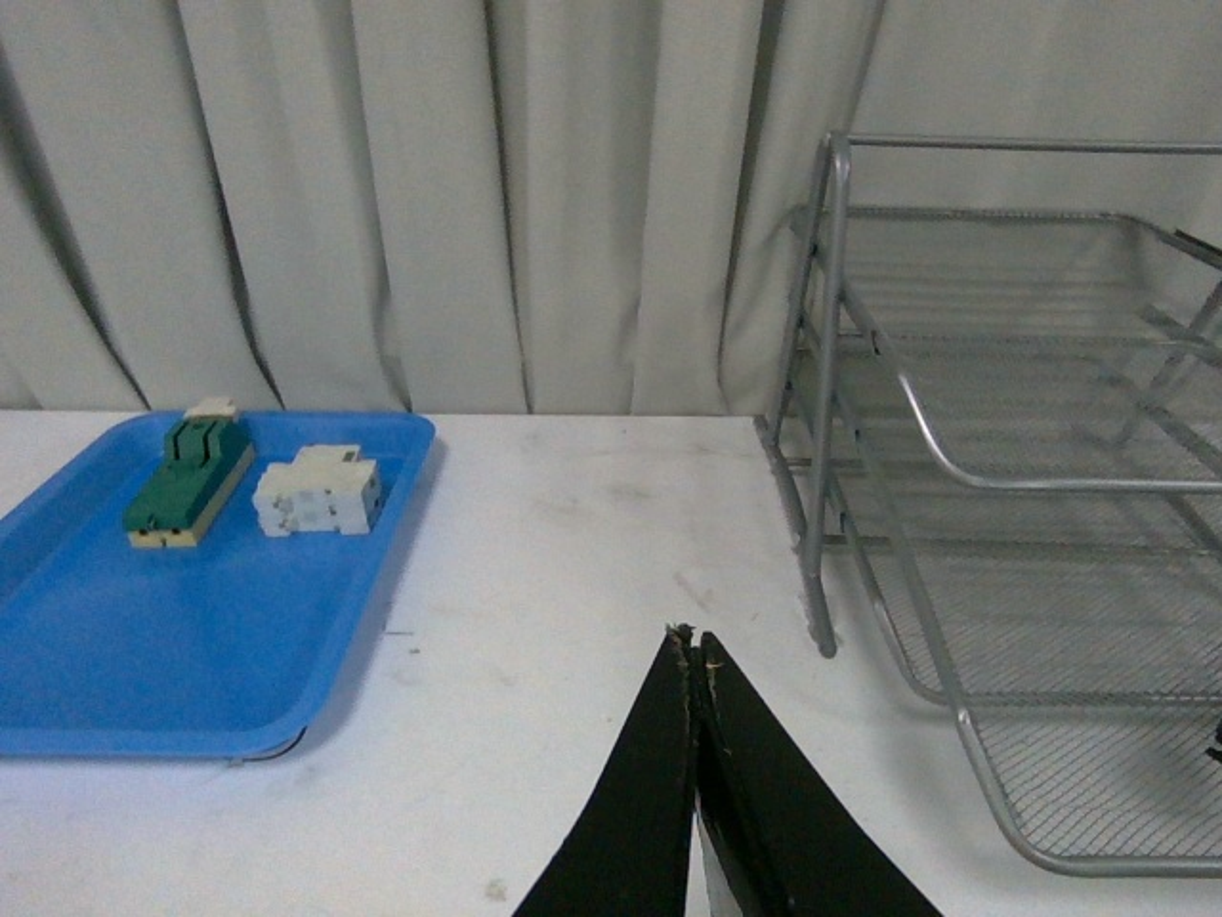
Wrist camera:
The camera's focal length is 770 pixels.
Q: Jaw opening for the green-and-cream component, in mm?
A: Approx. 57 mm.
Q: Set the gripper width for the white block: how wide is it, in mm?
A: Approx. 84 mm.
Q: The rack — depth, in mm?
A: Approx. 327 mm.
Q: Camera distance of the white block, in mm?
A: Approx. 530 mm.
